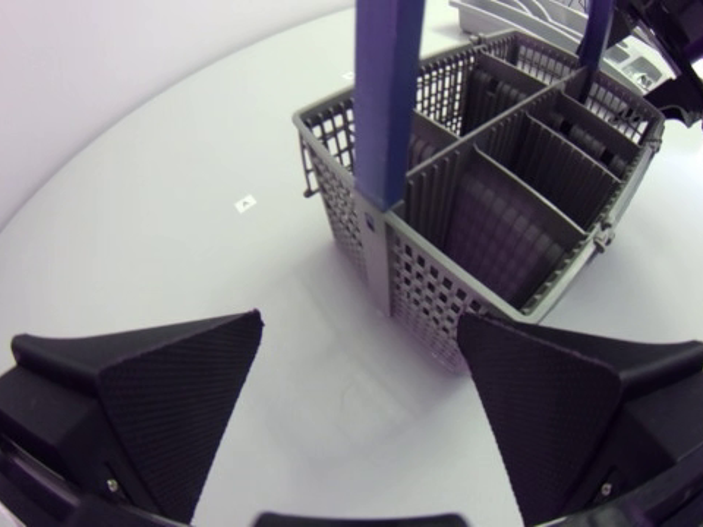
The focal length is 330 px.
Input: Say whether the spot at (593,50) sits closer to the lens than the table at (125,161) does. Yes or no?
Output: Yes.
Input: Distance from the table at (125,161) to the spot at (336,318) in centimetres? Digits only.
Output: 37.1
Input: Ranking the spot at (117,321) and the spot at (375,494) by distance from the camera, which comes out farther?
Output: spot at (117,321)
